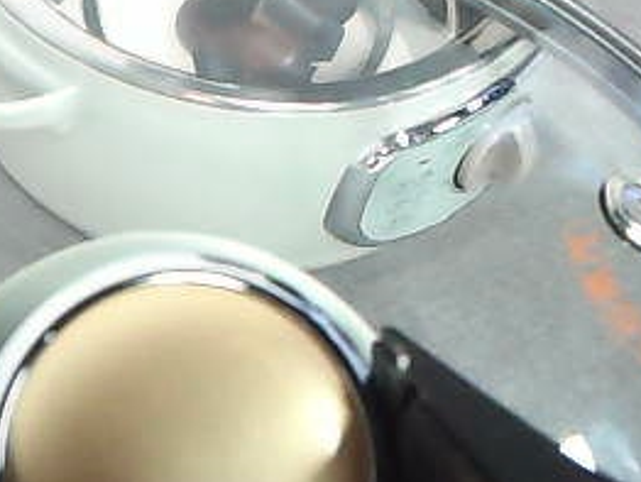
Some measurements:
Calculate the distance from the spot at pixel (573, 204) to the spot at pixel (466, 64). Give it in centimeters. 15.9
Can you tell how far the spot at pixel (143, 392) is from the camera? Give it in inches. 4.3
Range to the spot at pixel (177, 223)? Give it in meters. 0.394
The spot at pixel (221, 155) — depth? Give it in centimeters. 35.9
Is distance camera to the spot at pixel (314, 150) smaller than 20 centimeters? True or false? false
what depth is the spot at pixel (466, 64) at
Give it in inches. 14.2
